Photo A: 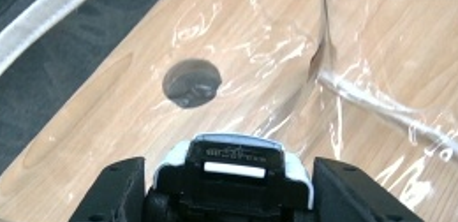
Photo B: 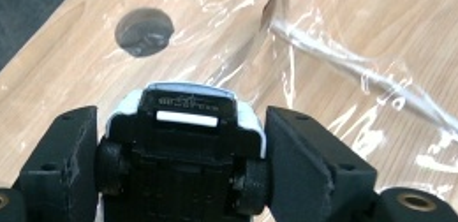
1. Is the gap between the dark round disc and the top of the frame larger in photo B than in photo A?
No
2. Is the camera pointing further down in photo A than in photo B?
No
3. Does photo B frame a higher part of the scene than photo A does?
No
